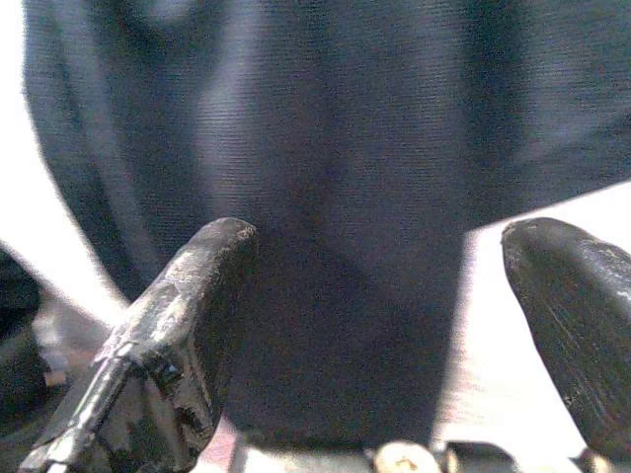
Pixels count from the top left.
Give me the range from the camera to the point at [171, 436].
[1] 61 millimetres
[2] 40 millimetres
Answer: [1] 61 millimetres
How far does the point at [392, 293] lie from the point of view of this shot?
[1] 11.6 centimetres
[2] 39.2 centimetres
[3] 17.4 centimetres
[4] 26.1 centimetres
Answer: [1] 11.6 centimetres
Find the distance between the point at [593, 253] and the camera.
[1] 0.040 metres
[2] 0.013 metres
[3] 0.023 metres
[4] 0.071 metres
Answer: [4] 0.071 metres
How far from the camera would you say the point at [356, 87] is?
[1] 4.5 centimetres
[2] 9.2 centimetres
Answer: [2] 9.2 centimetres
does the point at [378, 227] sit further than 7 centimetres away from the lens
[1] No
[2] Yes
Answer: [2] Yes
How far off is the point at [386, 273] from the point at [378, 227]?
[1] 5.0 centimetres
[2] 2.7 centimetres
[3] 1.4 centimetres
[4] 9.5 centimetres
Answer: [3] 1.4 centimetres
